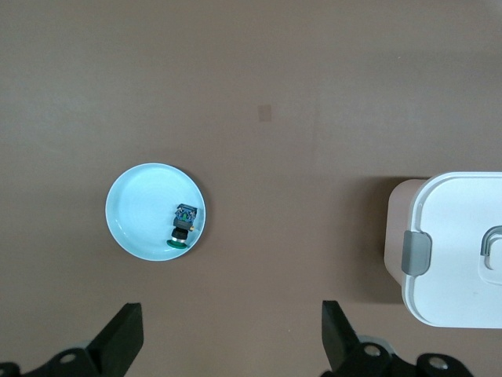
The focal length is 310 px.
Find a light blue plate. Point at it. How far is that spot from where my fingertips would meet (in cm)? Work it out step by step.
Where the fingertips would meet: pixel (234, 306), depth ≈ 16.4 cm
Light blue plate: pixel (145, 196), depth ≈ 56.9 cm
Ahead = object depth - fingertip depth = 56.9 - 16.4 = 40.5 cm
Right of the fingertips ≈ -19.2 cm
Down from the fingertips ≈ -5.3 cm
Straight-line distance = √(ahead² + right² + down²) = √(40.5² + (-19.2)² + (-5.3)²) = 45.1 cm
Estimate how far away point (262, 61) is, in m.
0.543
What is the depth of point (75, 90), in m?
0.546
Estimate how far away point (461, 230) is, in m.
0.423
